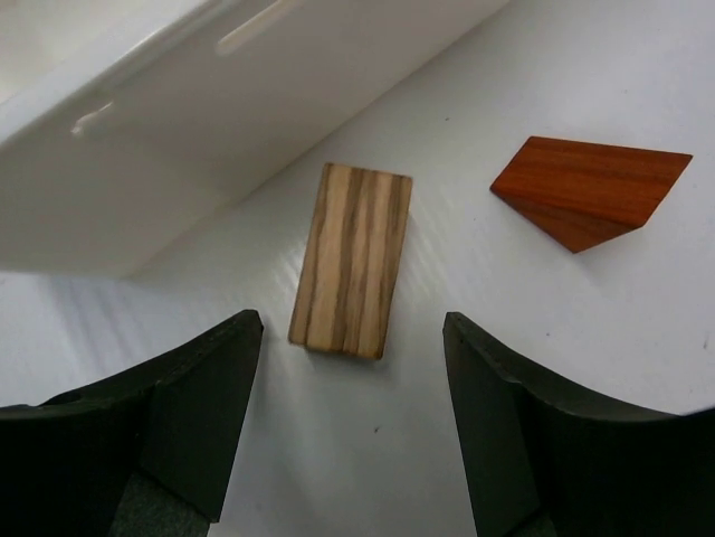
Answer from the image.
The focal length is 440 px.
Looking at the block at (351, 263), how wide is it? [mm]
It measures about 29 millimetres.
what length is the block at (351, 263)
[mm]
About 59 millimetres, I think.
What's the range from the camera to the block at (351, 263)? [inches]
Around 5.4 inches.
